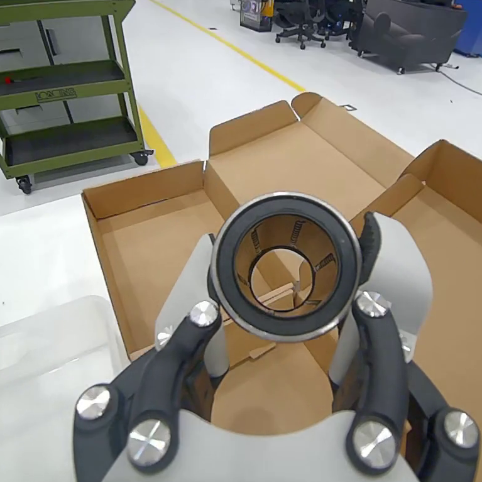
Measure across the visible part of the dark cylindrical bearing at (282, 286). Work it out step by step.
Actual size ≈ 5.1 cm
Opposite edges: (276, 340), (295, 192)
Size in the image = √((295 − 276)² + (340 − 192)²) = 149 px
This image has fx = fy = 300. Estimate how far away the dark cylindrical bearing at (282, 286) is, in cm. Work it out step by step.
Distance = focal length × actual size ÷ size in the image = 300 × 5.1 ÷ 149 = 10.3 cm
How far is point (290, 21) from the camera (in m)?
3.282
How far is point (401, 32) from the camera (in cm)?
275.8
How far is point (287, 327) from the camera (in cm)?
10.1
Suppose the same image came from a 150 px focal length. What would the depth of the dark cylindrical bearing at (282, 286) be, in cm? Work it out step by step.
Distance = focal length × actual size ÷ size in the image = 150 × 5.1 ÷ 149 = 5.1 cm
